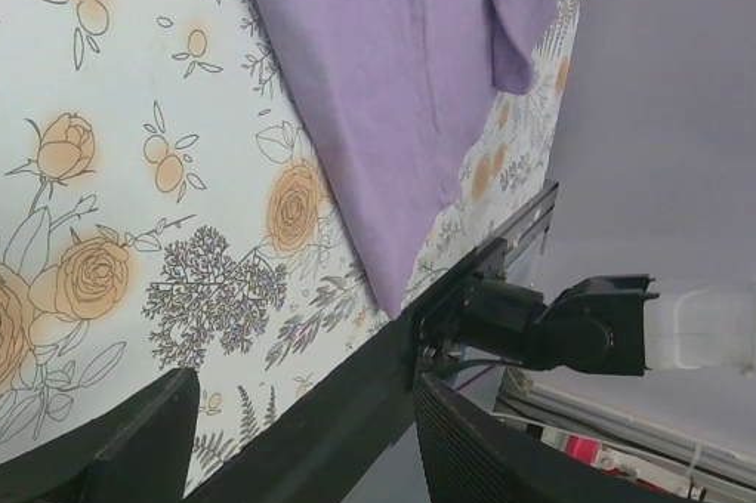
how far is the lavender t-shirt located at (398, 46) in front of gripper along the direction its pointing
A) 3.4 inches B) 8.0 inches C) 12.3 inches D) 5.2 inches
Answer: B) 8.0 inches
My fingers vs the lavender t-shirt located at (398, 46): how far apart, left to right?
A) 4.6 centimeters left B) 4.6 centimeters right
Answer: B) 4.6 centimeters right
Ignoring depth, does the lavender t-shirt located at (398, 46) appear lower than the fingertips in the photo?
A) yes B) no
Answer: B) no
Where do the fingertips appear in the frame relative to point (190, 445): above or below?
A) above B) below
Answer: A) above
